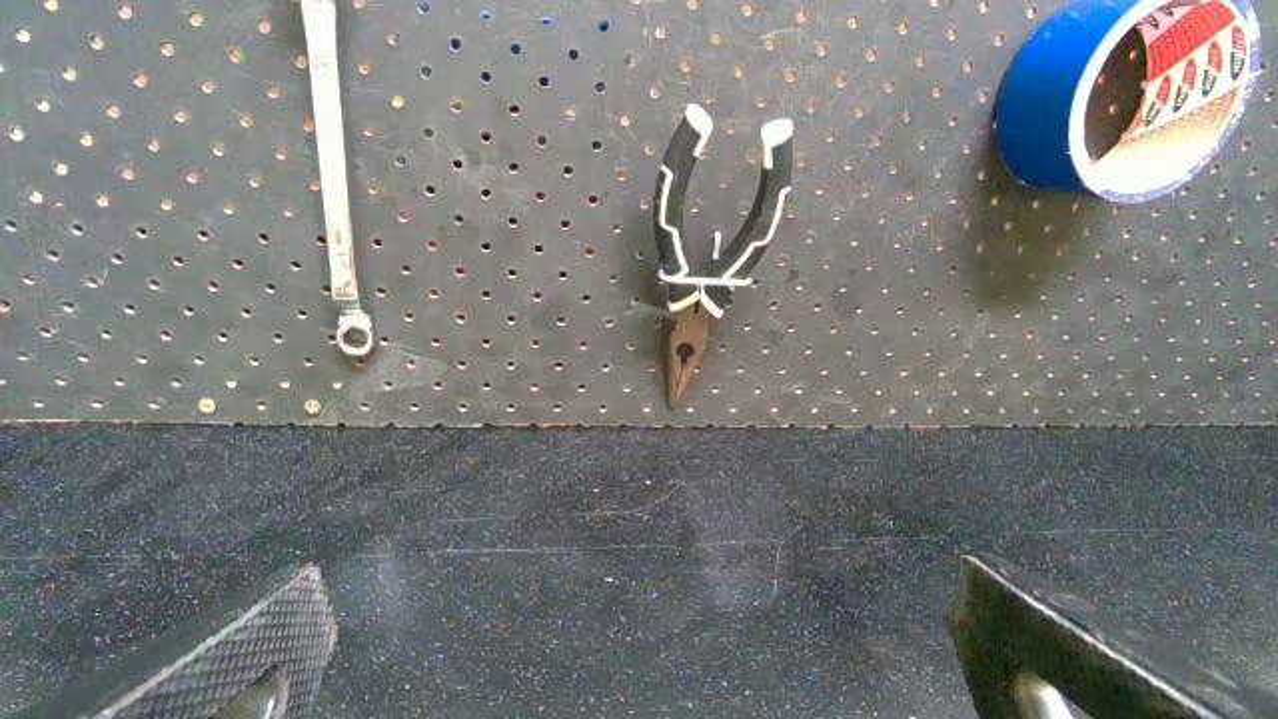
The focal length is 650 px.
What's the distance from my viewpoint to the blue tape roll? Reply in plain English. 299 mm, roughly.
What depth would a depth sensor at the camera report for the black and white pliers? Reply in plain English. It's about 316 mm away.
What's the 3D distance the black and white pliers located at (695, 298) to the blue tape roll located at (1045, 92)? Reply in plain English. Best guess: 188 mm.
